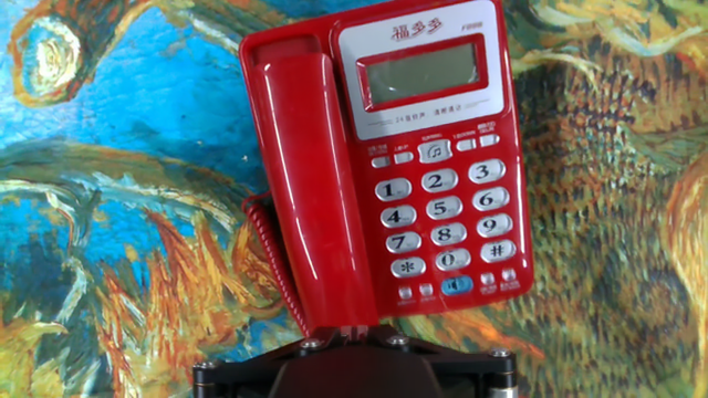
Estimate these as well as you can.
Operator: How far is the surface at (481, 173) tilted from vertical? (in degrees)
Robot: 79
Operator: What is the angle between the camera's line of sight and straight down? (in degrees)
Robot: 5
